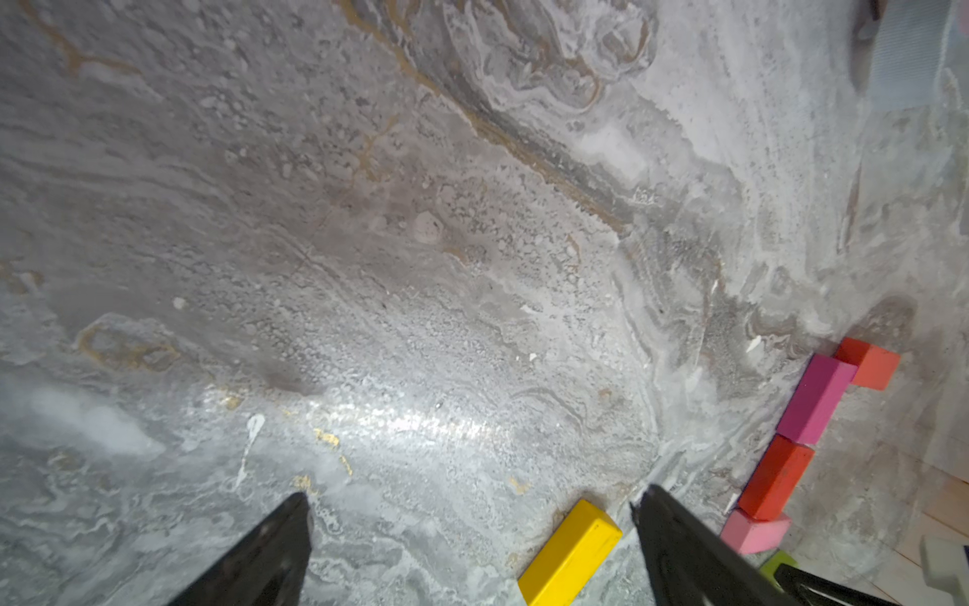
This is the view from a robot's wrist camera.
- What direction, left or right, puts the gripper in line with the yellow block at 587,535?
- right
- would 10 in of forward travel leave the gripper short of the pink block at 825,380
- nope
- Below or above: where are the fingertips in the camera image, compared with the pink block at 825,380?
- below
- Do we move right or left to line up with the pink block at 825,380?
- right
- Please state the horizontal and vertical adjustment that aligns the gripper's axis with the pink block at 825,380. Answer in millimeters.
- right 240 mm and down 57 mm
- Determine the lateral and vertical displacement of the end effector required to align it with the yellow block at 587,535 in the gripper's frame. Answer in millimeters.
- right 59 mm and down 93 mm
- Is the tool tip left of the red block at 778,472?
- yep
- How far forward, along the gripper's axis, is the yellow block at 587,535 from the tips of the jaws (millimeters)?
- roughly 48 mm
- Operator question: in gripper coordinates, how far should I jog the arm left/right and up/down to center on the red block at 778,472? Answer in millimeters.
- right 221 mm and down 122 mm
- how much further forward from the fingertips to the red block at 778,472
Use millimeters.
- roughly 108 mm
